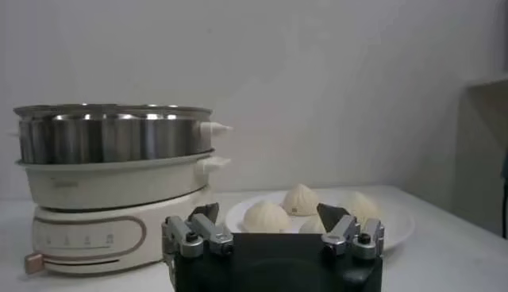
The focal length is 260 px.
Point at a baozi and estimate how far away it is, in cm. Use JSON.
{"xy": [300, 201], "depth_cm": 55.6}
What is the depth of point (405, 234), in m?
0.402
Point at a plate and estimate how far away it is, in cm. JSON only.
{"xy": [398, 220], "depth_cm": 47.3}
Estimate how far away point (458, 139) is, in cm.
73.6
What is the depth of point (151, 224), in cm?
34.3
